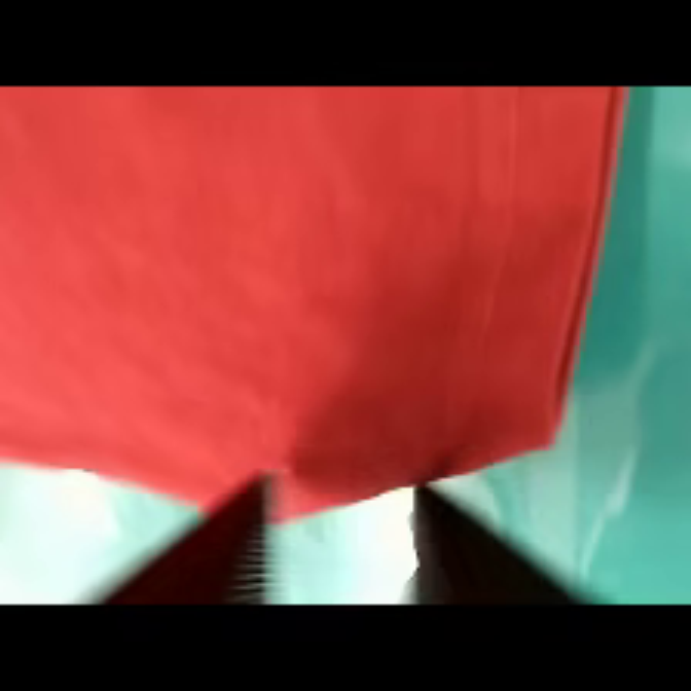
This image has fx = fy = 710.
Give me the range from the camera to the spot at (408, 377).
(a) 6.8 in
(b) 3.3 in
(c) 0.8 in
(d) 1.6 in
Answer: a
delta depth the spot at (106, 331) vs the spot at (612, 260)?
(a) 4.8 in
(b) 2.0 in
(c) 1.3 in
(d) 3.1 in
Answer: b
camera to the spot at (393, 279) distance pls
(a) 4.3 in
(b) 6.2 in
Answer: b
